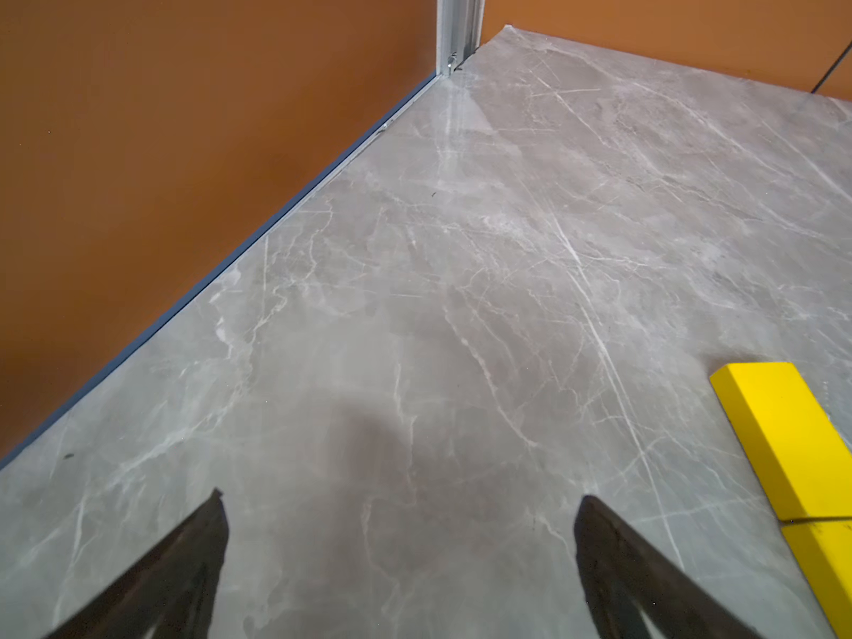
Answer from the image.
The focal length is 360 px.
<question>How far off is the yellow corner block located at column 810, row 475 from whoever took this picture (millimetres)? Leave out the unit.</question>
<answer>141</answer>
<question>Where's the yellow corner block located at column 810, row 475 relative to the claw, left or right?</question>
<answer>right</answer>
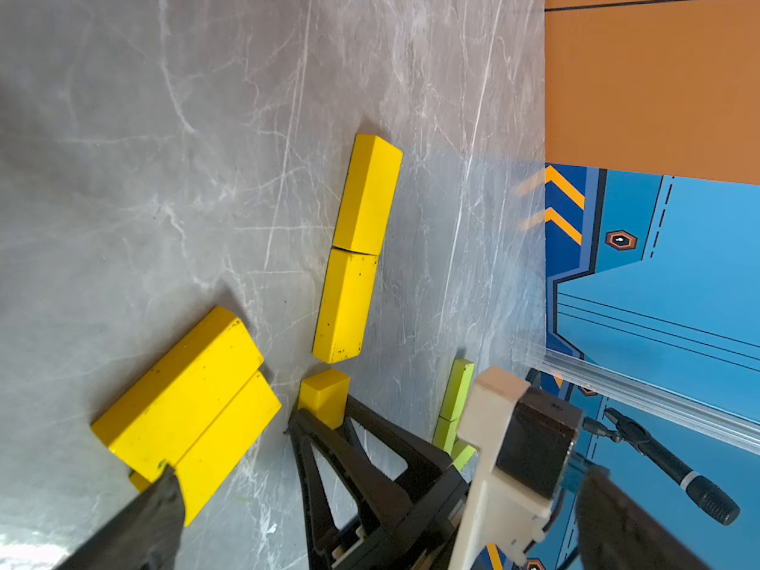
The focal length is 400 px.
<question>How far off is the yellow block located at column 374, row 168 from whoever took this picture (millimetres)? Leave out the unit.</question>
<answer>222</answer>
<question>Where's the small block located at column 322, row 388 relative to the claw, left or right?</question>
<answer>left</answer>
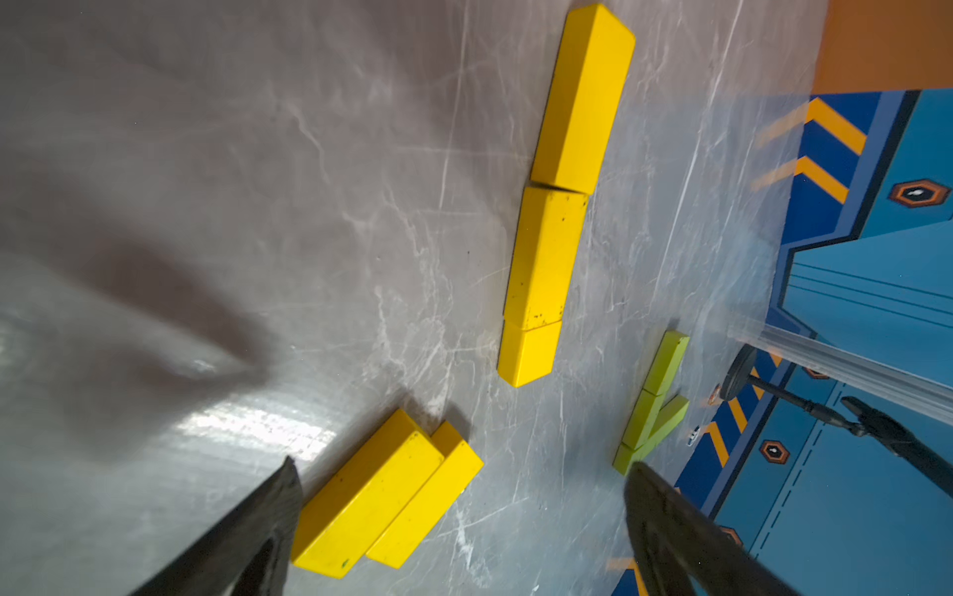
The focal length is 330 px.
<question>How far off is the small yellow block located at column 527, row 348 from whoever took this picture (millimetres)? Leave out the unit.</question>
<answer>162</answer>
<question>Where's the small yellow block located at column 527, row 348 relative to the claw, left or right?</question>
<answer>right</answer>
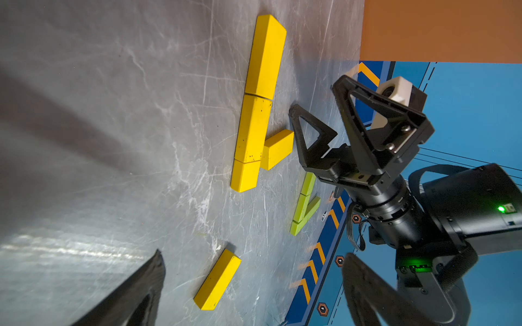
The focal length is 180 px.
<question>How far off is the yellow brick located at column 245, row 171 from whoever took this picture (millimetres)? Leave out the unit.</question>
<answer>186</answer>
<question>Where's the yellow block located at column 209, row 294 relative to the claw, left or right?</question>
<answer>left</answer>
